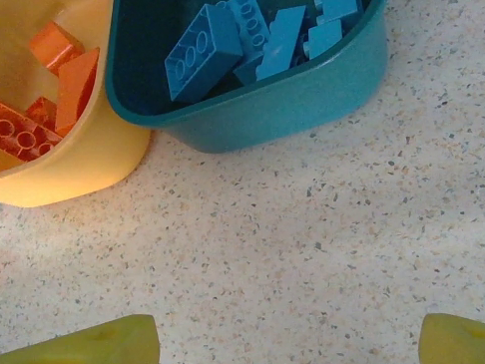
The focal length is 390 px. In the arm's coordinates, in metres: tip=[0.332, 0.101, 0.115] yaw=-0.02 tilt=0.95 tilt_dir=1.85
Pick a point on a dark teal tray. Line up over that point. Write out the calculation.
Dark teal tray: at (291, 96)
Where the gripper would land: (373, 349)
Offset right in the picture ≈ -0.017 m
Offset up in the picture ≈ 0.111 m
Picture right, in the arm's axes = (cos(yaw), sin(yaw)) = (cos(-0.02), sin(-0.02)) = (1.000, -0.020)
Picture up, in the arm's axes = (-sin(yaw), cos(yaw)) = (0.020, 1.000)
Move = offset right × picture right + offset up × picture up = -0.017 × (1.000, -0.020) + 0.111 × (0.020, 1.000) = (-0.015, 0.111) m
Goal = tip + move = (0.332, 0.101) + (-0.015, 0.111) = (0.317, 0.212) m
Distance to move = √((-0.015)² + 0.111²) = 0.112 m
Lined up before moving (within 0.02 m)? 0.112 ≥ 0.02, so no
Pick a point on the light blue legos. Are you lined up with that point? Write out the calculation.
Light blue legos: at (206, 46)
Where the gripper would land: (373, 349)
Offset right in the picture ≈ -0.071 m
Offset up in the picture ≈ 0.165 m
Picture right, in the arm's axes = (cos(yaw), sin(yaw)) = (cos(-0.02), sin(-0.02)) = (1.000, -0.020)
Picture up, in the arm's axes = (-sin(yaw), cos(yaw)) = (0.020, 1.000)
Move = offset right × picture right + offset up × picture up = -0.071 × (1.000, -0.020) + 0.165 × (0.020, 1.000) = (-0.068, 0.166) m
Goal = tip + move = (0.332, 0.101) + (-0.068, 0.166) = (0.264, 0.267) m
Distance to move = √((-0.068)² + 0.166²) = 0.179 m
Lined up (within 0.02 m)? 0.179 ≥ 0.02, so no
